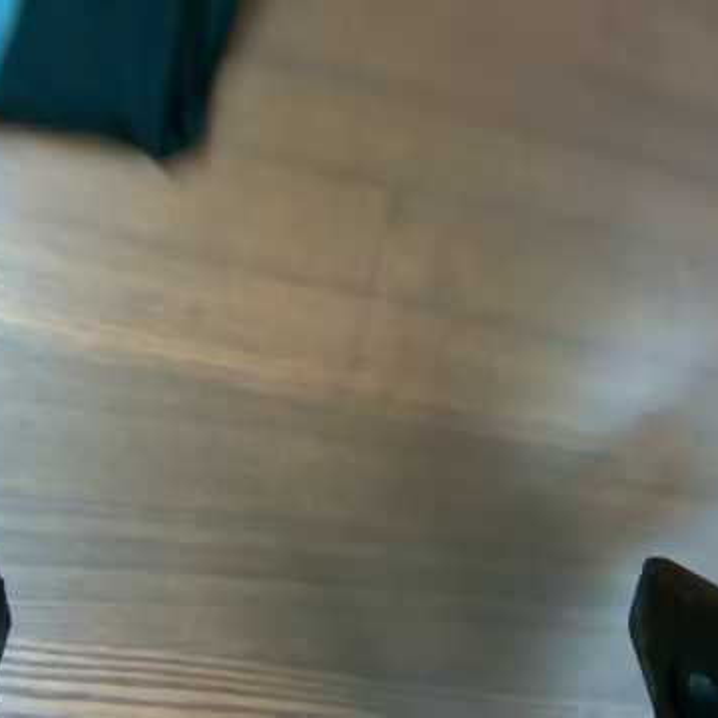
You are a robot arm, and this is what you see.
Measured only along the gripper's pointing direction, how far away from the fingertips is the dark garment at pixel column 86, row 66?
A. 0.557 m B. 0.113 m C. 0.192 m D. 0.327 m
C. 0.192 m

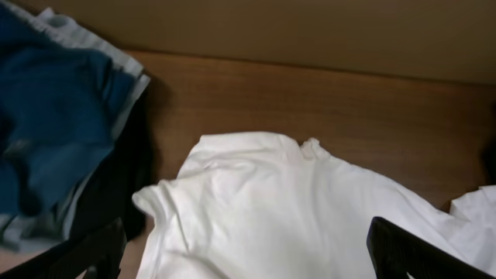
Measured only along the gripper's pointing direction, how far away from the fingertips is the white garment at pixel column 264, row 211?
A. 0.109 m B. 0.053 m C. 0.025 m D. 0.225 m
D. 0.225 m

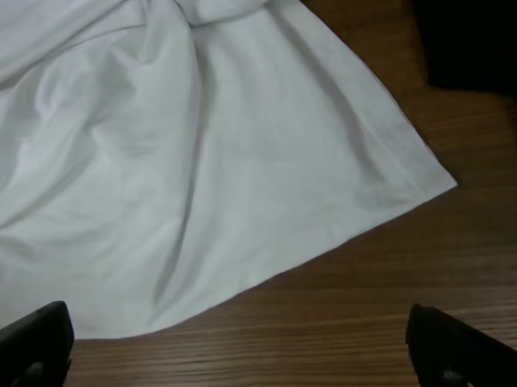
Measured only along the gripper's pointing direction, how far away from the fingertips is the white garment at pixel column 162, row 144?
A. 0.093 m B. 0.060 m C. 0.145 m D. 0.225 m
D. 0.225 m

